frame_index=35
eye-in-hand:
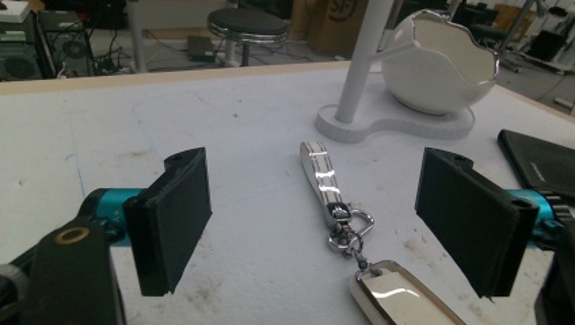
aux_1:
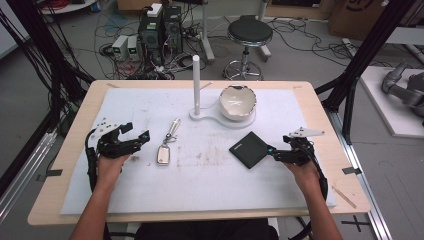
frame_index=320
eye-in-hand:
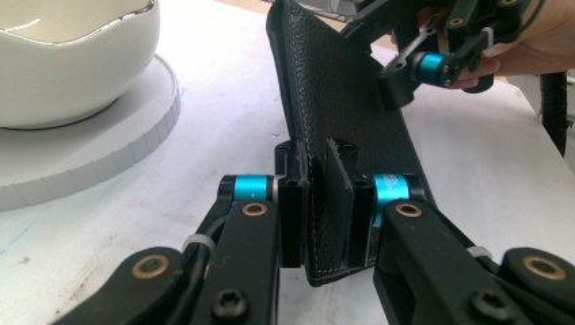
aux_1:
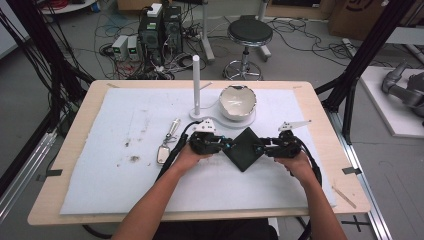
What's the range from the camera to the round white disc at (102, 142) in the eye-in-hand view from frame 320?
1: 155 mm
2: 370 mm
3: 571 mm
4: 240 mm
1
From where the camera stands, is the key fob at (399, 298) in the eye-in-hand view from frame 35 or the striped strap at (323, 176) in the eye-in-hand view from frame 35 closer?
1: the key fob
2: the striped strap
1
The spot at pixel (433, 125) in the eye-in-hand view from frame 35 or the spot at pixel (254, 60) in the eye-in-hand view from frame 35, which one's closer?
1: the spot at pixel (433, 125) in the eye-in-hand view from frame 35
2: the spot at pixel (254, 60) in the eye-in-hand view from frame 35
1
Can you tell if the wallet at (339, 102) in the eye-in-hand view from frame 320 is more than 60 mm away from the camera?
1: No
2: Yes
2
